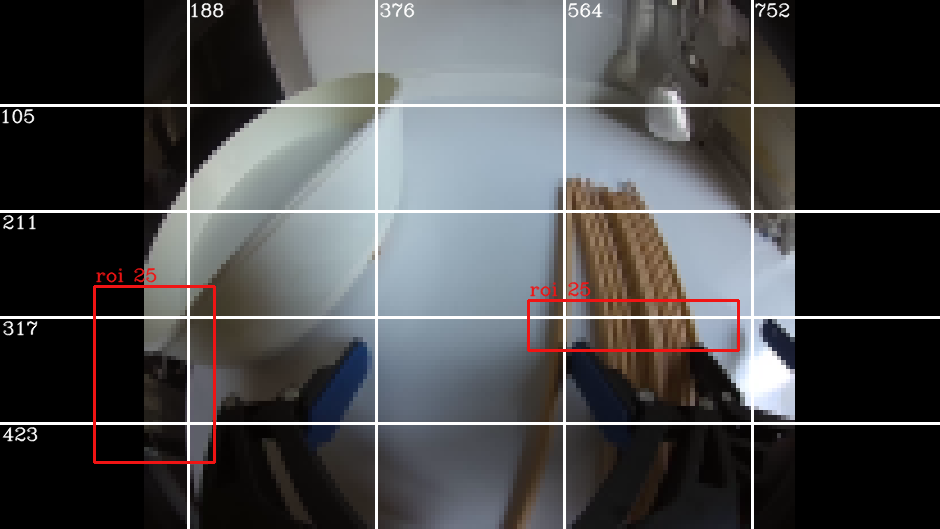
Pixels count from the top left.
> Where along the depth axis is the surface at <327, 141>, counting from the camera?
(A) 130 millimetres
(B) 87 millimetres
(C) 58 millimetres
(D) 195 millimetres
D
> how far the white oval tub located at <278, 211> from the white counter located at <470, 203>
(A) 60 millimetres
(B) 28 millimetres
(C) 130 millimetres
C
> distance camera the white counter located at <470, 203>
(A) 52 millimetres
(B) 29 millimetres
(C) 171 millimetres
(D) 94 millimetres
C
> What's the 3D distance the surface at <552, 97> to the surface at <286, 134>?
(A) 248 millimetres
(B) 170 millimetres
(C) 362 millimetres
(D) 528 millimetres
C
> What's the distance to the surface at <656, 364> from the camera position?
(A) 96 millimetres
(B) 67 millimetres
A
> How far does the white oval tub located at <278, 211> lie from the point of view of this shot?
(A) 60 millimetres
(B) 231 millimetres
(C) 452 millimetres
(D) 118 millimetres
A
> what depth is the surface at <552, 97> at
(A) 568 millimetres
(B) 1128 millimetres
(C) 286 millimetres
C
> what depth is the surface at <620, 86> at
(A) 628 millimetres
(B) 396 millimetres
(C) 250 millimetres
C
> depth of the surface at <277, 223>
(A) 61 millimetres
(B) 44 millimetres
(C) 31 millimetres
A
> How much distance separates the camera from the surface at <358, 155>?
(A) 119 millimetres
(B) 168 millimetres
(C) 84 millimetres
C
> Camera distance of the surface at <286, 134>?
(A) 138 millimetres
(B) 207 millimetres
B
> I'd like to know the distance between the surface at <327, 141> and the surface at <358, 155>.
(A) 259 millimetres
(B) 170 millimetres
B
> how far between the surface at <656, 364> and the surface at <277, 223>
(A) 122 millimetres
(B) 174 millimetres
B
